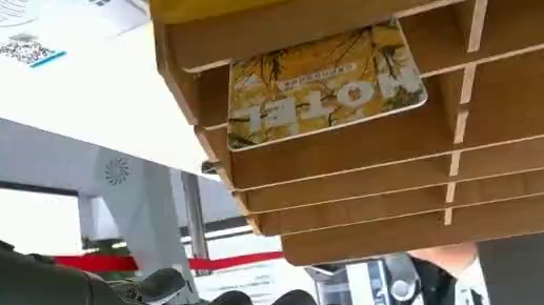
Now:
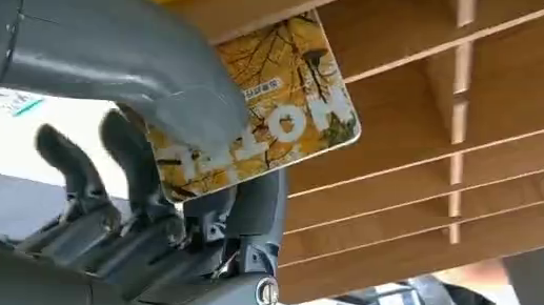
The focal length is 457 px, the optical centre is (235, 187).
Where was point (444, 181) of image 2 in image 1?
[443, 173]
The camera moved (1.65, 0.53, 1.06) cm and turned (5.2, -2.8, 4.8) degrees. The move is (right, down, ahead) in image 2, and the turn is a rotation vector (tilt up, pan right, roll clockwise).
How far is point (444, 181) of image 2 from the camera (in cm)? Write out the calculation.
Match in image 1: (443, 173)
Lens distortion: small
Corrected for the turn = (443, 173) rotated by (-5.2, 2.8, -4.8) degrees = (470, 196)
Parallax in x = 470 − 444 = 26 px
Pixels from centre = 470 − 235 = 235 px
Depth = (focal length × move right − pixels from centre × move ahead) ÷ parallax = (457 × 1.65 − 235 × 1.06) ÷ 26 = (754.05 − 249.1) ÷ 26 = 504.95 ÷ 26 = 19.4 cm
